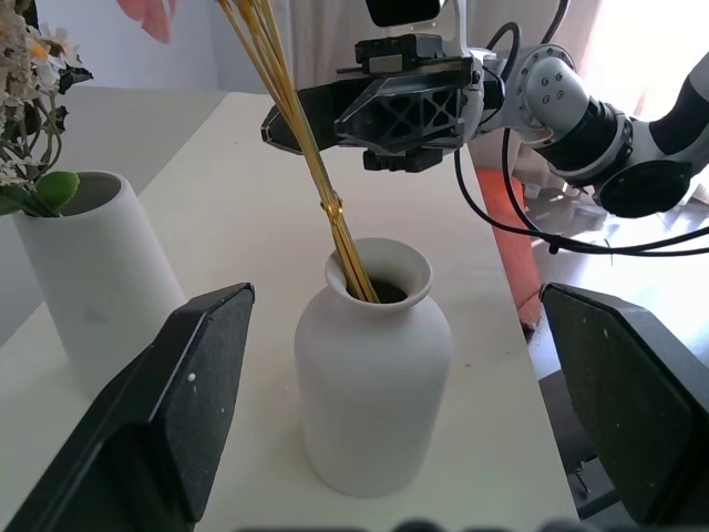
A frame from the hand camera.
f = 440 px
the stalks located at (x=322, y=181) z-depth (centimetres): 16.3
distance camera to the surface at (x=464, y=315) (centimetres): 34.8
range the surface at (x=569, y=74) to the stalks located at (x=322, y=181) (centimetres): 23.4
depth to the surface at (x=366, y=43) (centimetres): 21.9
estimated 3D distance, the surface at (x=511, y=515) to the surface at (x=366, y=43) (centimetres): 26.0
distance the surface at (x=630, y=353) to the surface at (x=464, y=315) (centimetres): 28.2
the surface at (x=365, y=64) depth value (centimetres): 22.2
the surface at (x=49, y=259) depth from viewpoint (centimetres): 21.2
